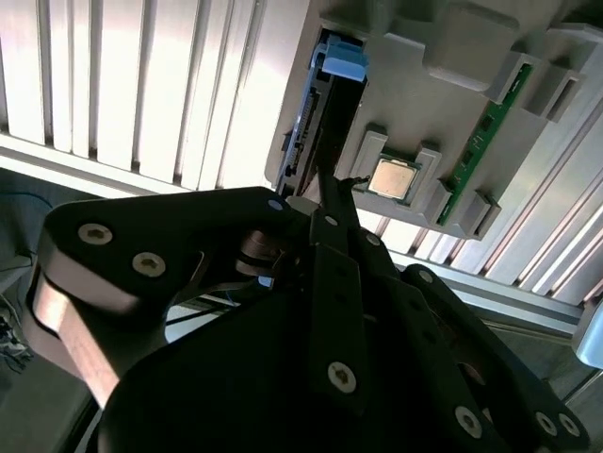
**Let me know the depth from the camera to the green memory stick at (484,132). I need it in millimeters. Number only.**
284

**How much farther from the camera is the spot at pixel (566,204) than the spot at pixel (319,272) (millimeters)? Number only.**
244

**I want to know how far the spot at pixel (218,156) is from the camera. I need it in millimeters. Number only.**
334

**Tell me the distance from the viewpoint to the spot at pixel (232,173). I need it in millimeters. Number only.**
342

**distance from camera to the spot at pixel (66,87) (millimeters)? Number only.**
310

